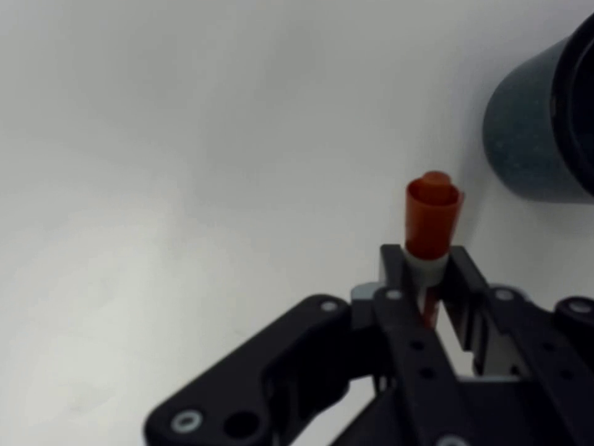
[request] Depth reading at point x=517, y=400 (centimetres)?
[reply] 8.6 cm
[request] How far away from the viewer does point x=56, y=23 sit (centimetres)?
[reply] 28.3 cm
[request] What depth would a depth sensor at the camera report for point x=51, y=161 (centimetres)?
[reply] 28.8 cm
[request] Compute the depth of point x=303, y=82 in camera coordinates. Report lengths in centimetres.
[reply] 28.7 cm
